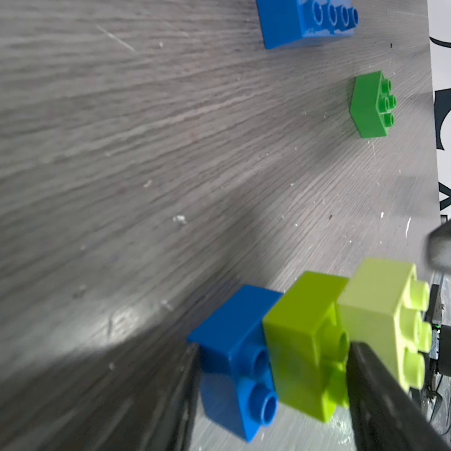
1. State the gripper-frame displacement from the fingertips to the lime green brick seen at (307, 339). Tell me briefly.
Looks like 11 millimeters right, 18 millimeters up and 7 millimeters back.
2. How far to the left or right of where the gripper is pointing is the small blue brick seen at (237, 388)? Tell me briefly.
Best guess: 7 millimeters left.
